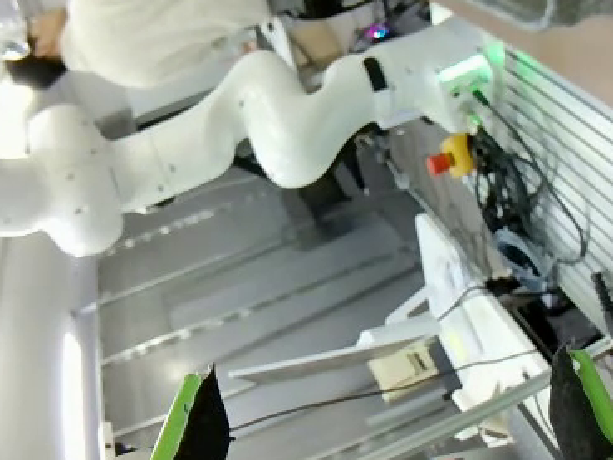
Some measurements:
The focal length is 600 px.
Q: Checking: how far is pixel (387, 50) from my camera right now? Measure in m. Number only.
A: 0.92
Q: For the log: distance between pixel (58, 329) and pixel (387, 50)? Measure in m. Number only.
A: 2.89
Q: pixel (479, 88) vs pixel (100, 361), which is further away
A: pixel (100, 361)
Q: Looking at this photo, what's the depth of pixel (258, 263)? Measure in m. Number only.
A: 4.12
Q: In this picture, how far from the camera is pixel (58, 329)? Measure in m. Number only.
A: 3.21
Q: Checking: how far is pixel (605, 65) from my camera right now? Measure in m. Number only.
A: 0.42
